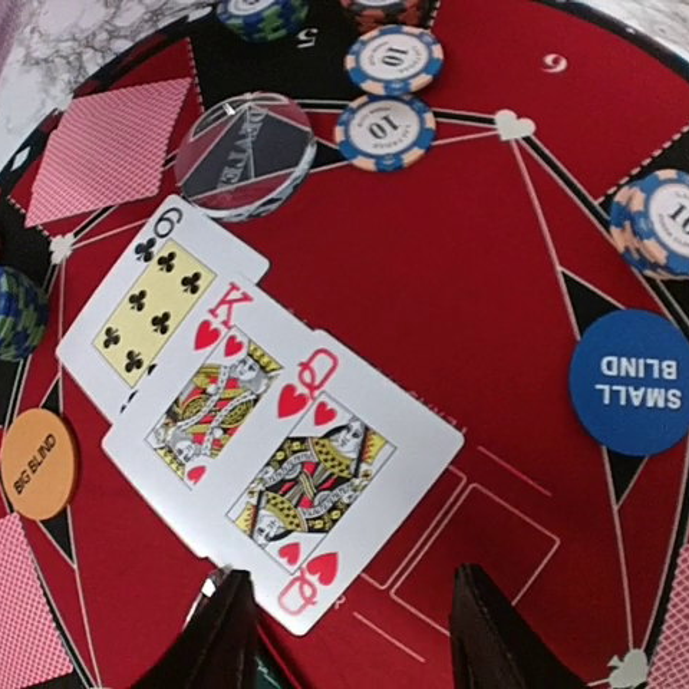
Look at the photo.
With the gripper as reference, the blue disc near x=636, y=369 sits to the right.
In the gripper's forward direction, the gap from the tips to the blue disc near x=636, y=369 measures 0.062 m.
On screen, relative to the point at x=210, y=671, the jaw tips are higher.
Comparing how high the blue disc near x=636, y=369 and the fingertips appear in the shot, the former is higher.
